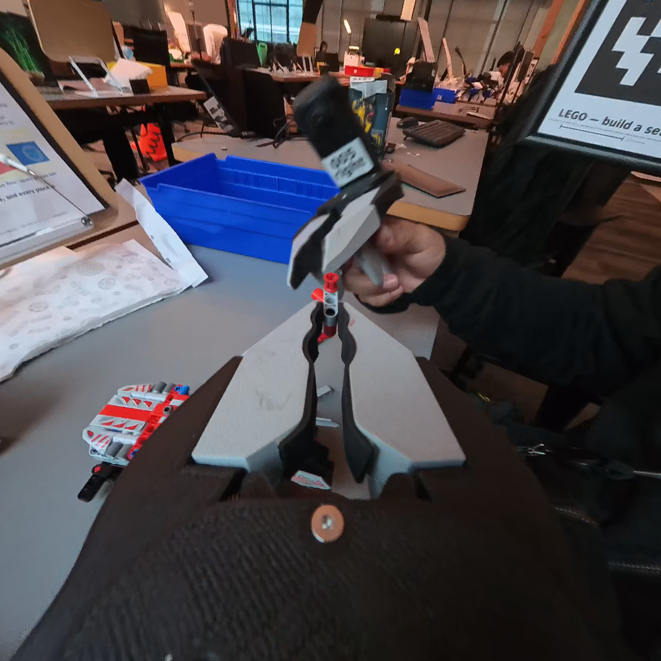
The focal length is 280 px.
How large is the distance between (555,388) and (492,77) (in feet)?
15.209

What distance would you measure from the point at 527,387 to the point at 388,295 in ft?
4.196

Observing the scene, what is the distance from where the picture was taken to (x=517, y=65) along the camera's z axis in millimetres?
3079

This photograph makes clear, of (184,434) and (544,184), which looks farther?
(544,184)

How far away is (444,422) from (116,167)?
110.65 inches

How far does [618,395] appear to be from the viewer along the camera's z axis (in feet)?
0.897

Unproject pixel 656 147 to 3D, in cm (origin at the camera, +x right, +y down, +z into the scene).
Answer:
(54.9, -30.8, 46.8)

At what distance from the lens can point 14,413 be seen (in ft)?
0.836

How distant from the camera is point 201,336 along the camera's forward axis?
343 mm

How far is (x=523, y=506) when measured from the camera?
56 millimetres

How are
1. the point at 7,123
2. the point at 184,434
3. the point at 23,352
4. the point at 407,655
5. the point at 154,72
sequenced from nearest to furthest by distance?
1. the point at 407,655
2. the point at 184,434
3. the point at 23,352
4. the point at 7,123
5. the point at 154,72

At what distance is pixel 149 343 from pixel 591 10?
0.844 m

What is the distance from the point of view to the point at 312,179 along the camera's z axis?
22.12 inches

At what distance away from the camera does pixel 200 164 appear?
0.542 m

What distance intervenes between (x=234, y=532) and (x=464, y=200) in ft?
2.313

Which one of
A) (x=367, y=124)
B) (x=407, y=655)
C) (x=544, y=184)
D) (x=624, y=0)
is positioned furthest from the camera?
(x=544, y=184)

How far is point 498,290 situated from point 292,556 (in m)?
0.341

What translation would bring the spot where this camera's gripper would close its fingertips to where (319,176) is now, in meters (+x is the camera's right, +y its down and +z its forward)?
(-0.021, -0.294, 0.403)

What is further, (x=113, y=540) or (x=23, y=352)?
(x=23, y=352)

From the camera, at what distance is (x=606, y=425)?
259 millimetres

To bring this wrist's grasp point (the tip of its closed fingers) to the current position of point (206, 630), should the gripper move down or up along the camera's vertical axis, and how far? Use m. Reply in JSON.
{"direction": "down", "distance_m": 0.057}

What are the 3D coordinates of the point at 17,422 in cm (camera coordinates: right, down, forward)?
(-28.1, 8.3, 24.9)

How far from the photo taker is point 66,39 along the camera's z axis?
4.195 feet

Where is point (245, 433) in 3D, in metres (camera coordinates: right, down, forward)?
(-0.021, 0.026, 0.070)

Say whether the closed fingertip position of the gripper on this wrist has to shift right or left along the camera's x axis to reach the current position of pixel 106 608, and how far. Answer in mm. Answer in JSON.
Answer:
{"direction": "left", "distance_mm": 33}

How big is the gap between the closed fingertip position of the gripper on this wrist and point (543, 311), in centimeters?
29.4

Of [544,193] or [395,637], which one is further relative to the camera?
[544,193]
